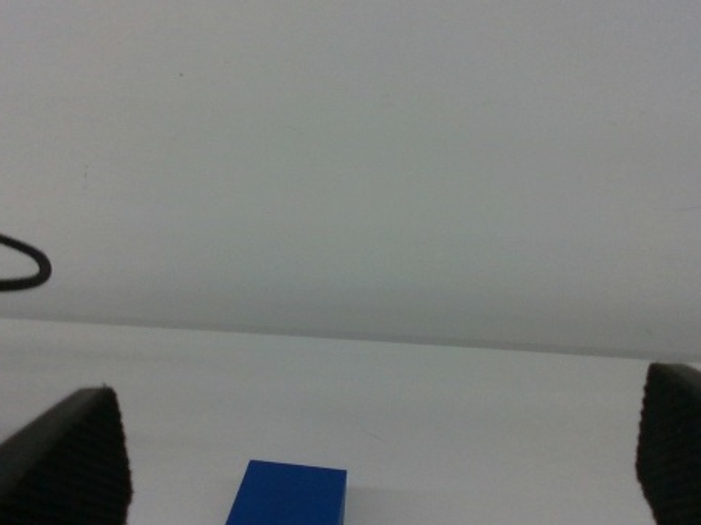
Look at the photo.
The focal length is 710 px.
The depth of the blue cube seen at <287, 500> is 37.0 centimeters.
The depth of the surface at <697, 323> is 65.7 centimeters.
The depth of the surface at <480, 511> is 42.2 centimeters.
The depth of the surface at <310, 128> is 59.1 centimeters.
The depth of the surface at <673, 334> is 66.2 centimeters.
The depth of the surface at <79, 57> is 57.0 centimeters.
